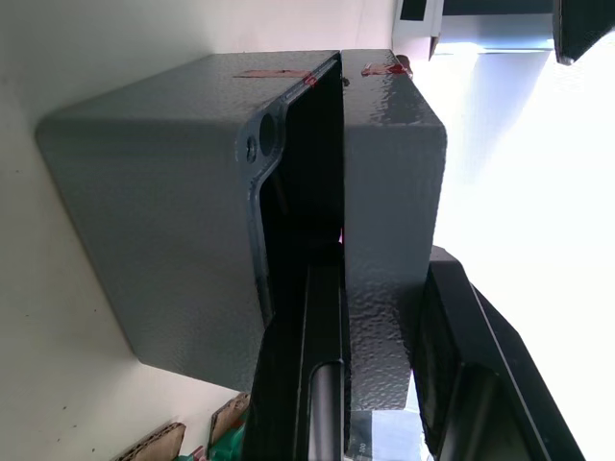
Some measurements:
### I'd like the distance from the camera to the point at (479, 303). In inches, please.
About 2.6 in

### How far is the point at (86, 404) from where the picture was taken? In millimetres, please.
About 90 mm

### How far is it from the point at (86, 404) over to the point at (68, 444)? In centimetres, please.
About 0.9 cm

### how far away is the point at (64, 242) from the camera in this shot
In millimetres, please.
About 78 mm

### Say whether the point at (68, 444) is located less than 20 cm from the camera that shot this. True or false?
True

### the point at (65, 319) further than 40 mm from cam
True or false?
True

